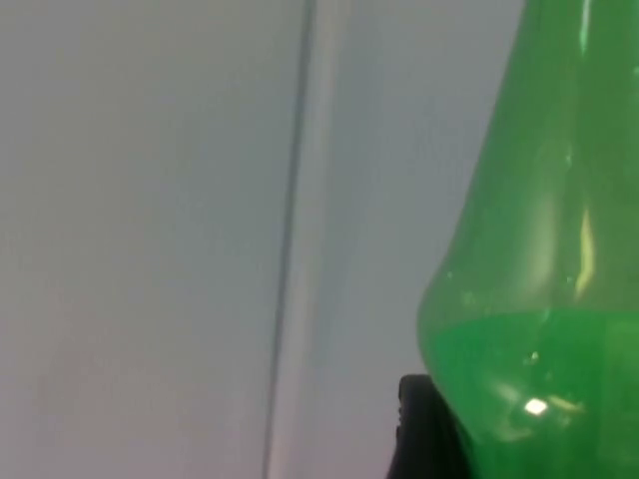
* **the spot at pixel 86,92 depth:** 33.7 centimeters
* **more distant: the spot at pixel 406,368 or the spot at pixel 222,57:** the spot at pixel 406,368
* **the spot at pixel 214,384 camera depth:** 40.6 centimeters
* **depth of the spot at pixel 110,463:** 40.3 centimeters
